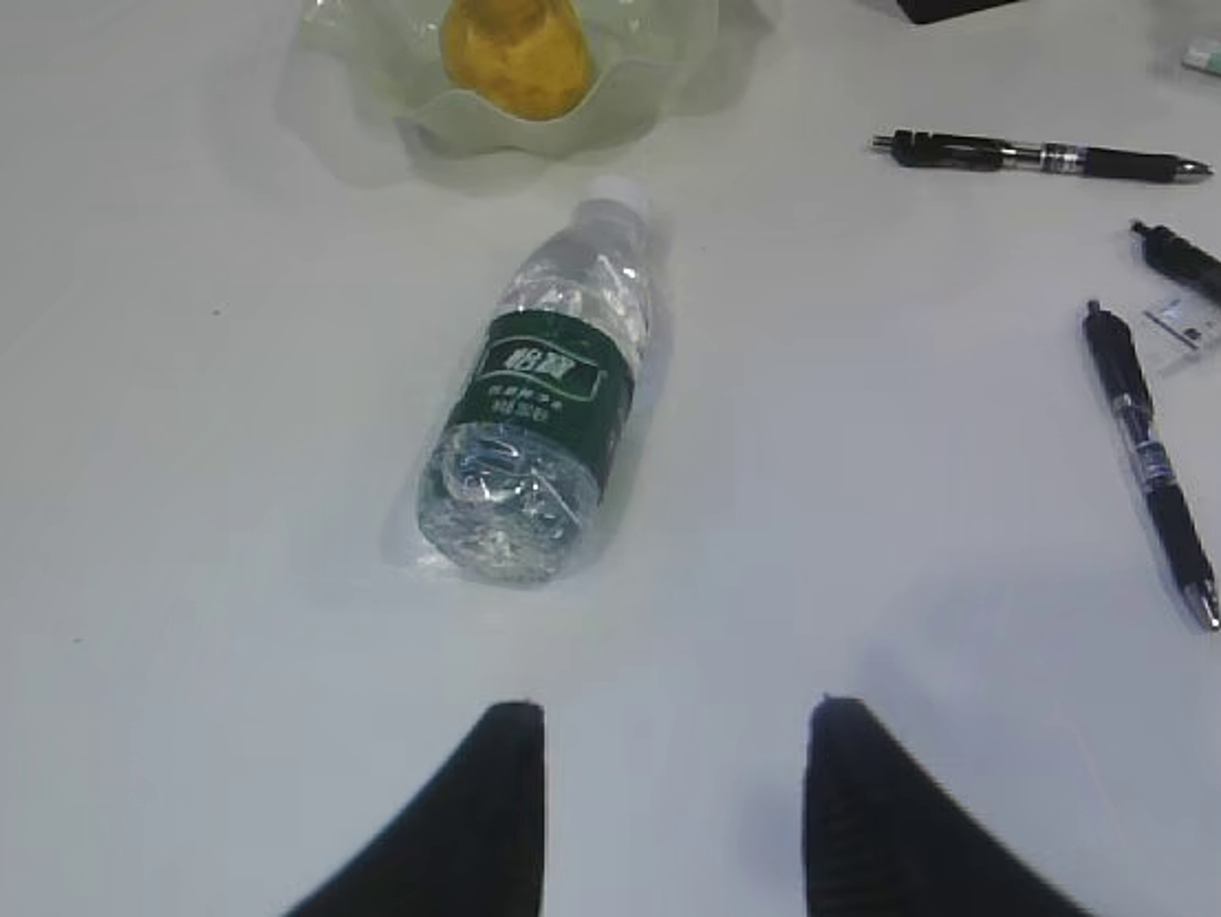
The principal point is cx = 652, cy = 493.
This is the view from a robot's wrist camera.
Q: I need the 3D location of the bottle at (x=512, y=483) in the camera's coordinate frame (x right, y down, z forward). What is it in millimetres?
A: (-47, -3, 361)
Q: Roughly where is the yellow pear relative to the camera, in millimetres? Use x right, y down, z forward for the axes and give x, y, z.
A: (-62, -200, 496)
